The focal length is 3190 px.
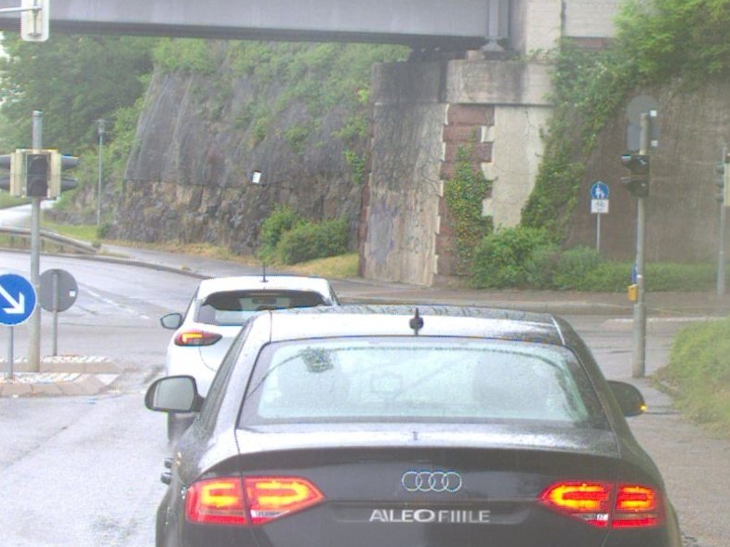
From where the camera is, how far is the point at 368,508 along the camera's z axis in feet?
31.8

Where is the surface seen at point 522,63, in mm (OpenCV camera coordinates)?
(3710, -4936, 75405)

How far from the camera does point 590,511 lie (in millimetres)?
9612

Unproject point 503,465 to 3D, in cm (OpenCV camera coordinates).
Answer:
(42, 58, 973)

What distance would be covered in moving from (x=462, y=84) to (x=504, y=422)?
68.1 metres

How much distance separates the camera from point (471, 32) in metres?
79.0

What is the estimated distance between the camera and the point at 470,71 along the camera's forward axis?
76.8 meters

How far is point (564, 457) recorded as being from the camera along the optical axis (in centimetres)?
981

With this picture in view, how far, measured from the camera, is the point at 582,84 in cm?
7580

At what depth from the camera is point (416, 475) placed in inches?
383

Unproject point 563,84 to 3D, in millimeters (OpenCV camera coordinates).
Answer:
(4703, -4472, 75719)

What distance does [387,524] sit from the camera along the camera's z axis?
9650mm

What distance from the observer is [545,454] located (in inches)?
379
